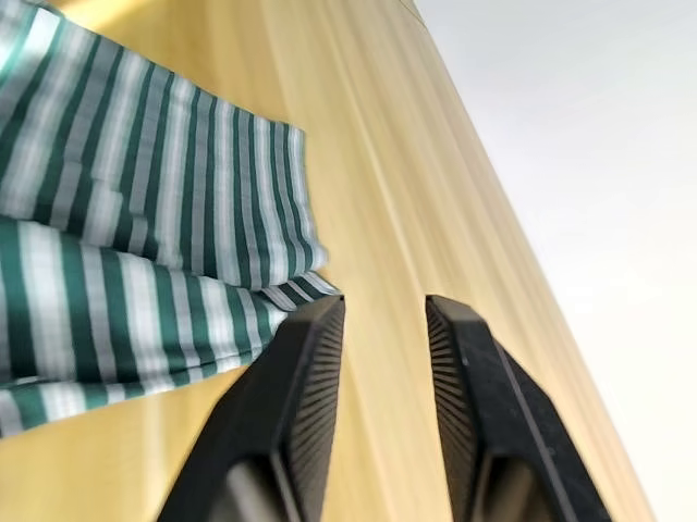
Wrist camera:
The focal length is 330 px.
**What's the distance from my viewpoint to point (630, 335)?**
Roughly 21.4 inches.

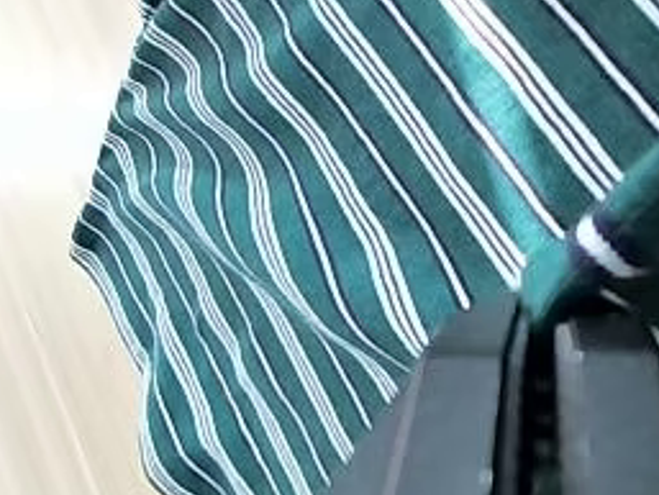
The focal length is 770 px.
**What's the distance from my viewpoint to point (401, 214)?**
Roughly 6.6 inches.

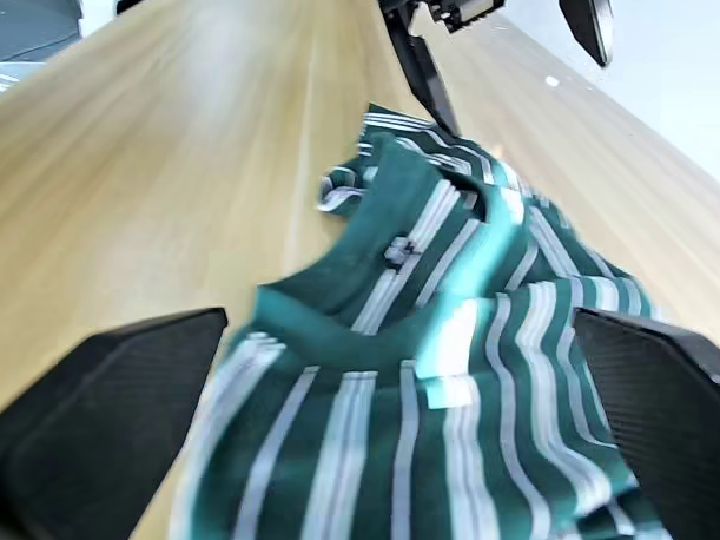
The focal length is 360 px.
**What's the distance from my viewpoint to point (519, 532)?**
Roughly 4.1 inches.

